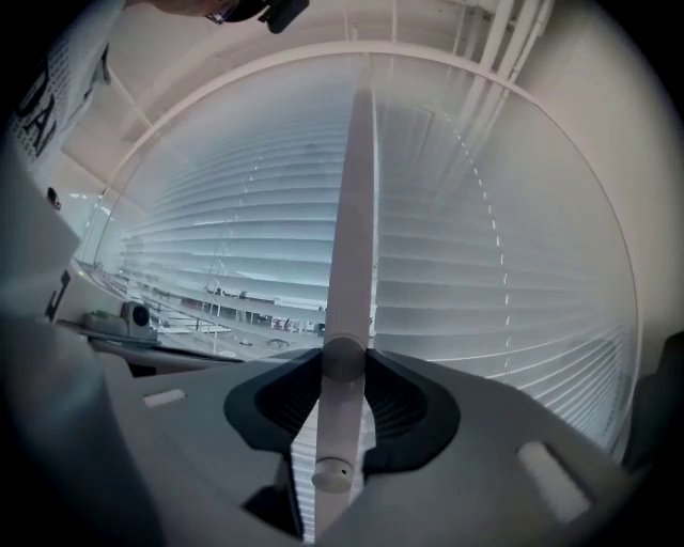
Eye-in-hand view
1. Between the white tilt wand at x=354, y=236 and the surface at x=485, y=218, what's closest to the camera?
The white tilt wand at x=354, y=236
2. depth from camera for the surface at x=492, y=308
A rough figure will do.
124mm
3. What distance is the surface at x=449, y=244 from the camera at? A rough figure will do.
146mm
